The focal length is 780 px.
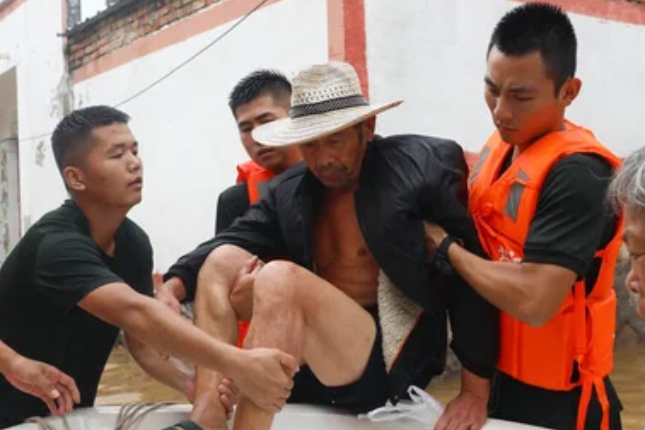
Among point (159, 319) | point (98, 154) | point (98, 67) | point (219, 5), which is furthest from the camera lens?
point (98, 67)

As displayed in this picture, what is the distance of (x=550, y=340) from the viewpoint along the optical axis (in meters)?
2.22

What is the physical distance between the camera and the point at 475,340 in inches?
90.5

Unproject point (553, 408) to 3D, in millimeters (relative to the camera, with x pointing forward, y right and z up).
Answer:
(2337, 676, -570)

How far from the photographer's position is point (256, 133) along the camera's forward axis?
2563mm

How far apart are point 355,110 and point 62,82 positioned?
701cm

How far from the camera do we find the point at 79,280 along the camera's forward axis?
2250 mm

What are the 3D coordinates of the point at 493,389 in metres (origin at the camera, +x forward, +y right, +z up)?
(2.46, 0.53, -0.54)

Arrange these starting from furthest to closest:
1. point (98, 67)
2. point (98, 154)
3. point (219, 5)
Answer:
point (98, 67) → point (219, 5) → point (98, 154)

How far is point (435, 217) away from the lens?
2268 mm

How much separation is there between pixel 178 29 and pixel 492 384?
5.05 m

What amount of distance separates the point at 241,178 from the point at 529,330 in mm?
1643

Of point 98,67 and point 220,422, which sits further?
point 98,67

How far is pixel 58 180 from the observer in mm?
8643

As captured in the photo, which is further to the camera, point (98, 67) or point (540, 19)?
point (98, 67)

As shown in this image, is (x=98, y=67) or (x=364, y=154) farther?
(x=98, y=67)

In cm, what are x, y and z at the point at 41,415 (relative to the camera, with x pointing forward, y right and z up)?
(266, -99, -71)

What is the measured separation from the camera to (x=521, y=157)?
87.1 inches

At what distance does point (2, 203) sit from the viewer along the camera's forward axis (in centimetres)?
1248

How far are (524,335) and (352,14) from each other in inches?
131

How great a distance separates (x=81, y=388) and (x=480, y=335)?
1.43 metres

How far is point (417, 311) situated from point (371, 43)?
3143 mm

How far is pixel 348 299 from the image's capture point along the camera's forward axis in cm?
237
